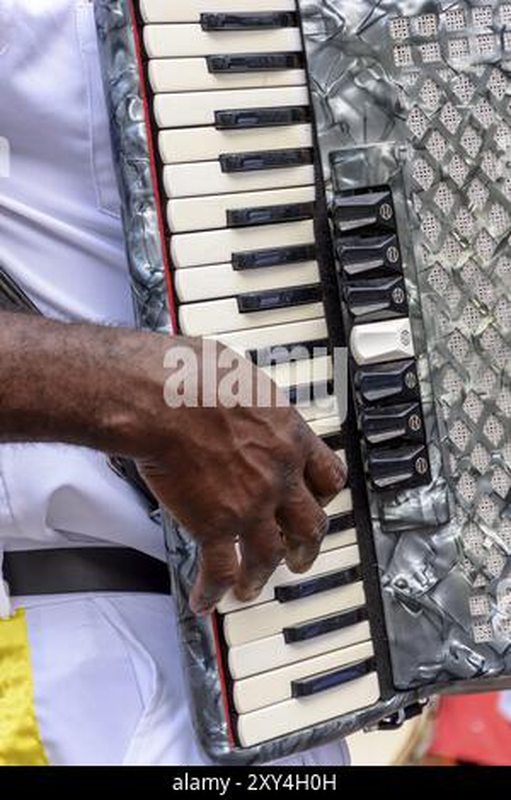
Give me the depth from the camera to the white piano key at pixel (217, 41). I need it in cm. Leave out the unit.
124.3
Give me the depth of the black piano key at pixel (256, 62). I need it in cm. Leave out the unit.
125.6
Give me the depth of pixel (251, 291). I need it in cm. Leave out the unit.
126.1
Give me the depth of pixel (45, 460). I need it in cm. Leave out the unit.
131.0
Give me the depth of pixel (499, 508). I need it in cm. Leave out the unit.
133.8
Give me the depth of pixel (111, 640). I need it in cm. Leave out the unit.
137.8
